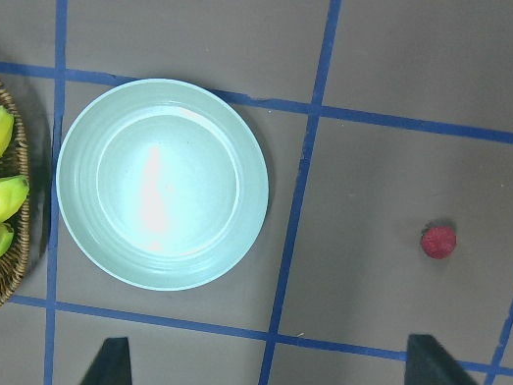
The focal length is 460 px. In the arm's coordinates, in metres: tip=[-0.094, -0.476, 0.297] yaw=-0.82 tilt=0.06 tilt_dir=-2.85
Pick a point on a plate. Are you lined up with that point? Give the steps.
Plate: at (162, 176)
Where the gripper would land: (260, 200)
Error right in the image ≈ -0.093 m
Error up in the image ≈ 0.022 m
Image right, in the arm's axes = (cos(yaw), sin(yaw)) = (cos(-0.82), sin(-0.82)) = (0.682, -0.731)
Image up, in the arm's axes = (-sin(yaw), cos(yaw)) = (0.731, 0.682)
Move = error right · image right + error up · image up = -0.093 · (0.682, -0.731) + 0.022 · (0.731, 0.682) = (-0.047, 0.083) m
Target = tip + move = (-0.094, -0.476) + (-0.047, 0.083) = (-0.141, -0.393) m
Distance to move = √((-0.047)² + 0.083²) = 0.095 m
Lined up (within 0.02 m)? 0.095 ≥ 0.02, so no
